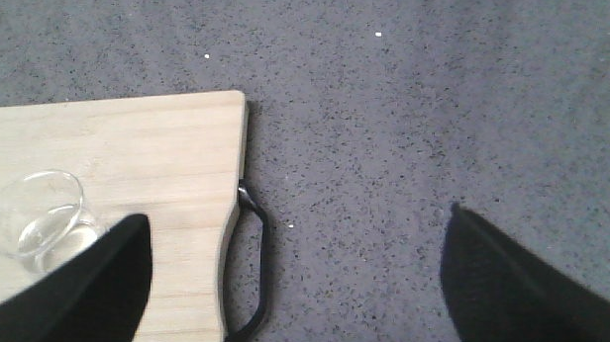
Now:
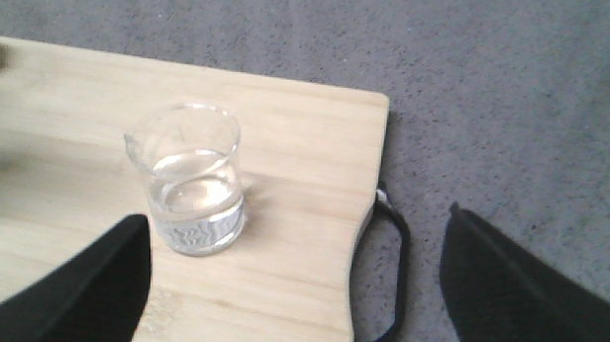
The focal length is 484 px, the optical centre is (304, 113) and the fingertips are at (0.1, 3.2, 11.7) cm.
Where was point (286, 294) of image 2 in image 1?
[165, 310]
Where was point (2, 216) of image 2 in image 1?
out of view
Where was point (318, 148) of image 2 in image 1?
[183, 163]
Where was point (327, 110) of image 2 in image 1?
[188, 120]
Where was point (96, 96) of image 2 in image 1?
out of view
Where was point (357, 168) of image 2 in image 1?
[219, 173]
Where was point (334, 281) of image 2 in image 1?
[204, 287]
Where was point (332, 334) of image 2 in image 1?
[205, 334]
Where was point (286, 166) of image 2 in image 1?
[155, 189]
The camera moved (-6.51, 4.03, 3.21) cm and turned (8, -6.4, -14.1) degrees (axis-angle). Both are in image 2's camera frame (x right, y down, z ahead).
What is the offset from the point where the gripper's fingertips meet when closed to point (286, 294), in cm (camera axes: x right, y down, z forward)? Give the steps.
Same point in image 1: (165, 310)
Lens distortion: small
Corrected for the turn = (165, 310) rotated by (-8, 6.4, 14.1) degrees = (162, 350)
Disparity in x = 162 − 286 = -124 px
Pixels from centre = 162 − 304 = -142 px
Depth = (focal length × move right − pixels from centre × move ahead) / disparity = (484 × (-6.51) − (-142) × 3.21) / (-124) = (-3150.84 − (-455.82)) / (-124) = -2695.02 / (-124) = 21.7 cm
Right of the camera = (x − centre x) × depth / focal length = (286 − 304) × 21.7 / 484 = -0.8 cm
Down from the camera = (y − centre y) × depth / focal length = (294 − 113) × 21.7 / 484 = 8.1 cm
From the fingertips = (right, down, depth) − fingertips = (-0.8, 8.1, 21.7) − (0.1, 3.2, 11.7) = (-0.9, 4.9, 10.0) cm
If I closed now, would that point be between the fingertips? no
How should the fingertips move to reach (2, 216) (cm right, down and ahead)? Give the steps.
Same point in image 1: out of view, so can't triangulate
Depth by eye ≈ 25.1 cm
Right of the camera ≈ -15.5 cm
Down from the camera ≈ 5.3 cm
From the fingertips = (right, down, depth) − fingertips = (-15.5, 5.3, 25.1) − (0.1, 3.2, 11.7) = (-15.6, 2.1, 13.4) cm
If I closed now, would that point be between the fingertips? no
